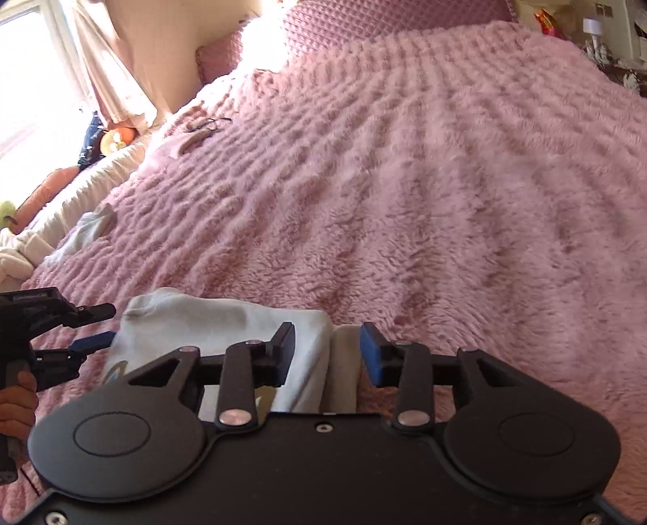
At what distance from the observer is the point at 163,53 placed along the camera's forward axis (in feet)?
4.06

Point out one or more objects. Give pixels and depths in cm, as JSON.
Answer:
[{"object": "pink fluffy blanket", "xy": [404, 182], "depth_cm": 31.5}, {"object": "white garment", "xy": [210, 323], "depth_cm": 20.6}]

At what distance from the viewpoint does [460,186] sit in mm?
277

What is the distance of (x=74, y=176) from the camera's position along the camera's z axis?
3.616 ft

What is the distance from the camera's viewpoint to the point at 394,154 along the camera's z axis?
0.37 m

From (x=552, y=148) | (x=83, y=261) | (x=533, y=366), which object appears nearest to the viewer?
(x=533, y=366)

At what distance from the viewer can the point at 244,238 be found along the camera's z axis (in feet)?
1.11

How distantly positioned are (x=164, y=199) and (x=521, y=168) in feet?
2.13

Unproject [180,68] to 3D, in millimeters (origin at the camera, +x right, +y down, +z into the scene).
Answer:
(-884, -1168, 1395)

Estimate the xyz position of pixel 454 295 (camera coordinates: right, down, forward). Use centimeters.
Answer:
(8.8, 2.4, 19.2)

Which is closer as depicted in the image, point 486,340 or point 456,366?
point 456,366

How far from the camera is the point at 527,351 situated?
14.4cm

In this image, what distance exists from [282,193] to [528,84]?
25.96 inches

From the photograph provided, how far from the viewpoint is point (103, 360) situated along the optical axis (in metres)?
0.26

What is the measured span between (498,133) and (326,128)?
337 mm

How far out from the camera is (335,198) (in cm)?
33.7

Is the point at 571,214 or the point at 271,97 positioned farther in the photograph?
the point at 271,97

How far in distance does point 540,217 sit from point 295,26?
69.59 inches
